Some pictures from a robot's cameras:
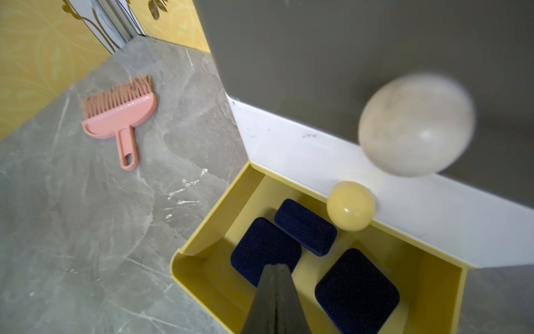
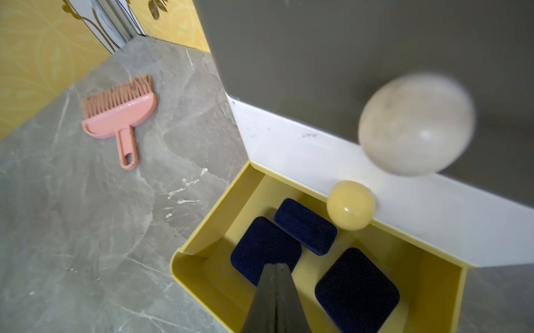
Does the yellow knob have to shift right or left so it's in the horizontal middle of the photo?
left
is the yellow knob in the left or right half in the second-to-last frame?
right
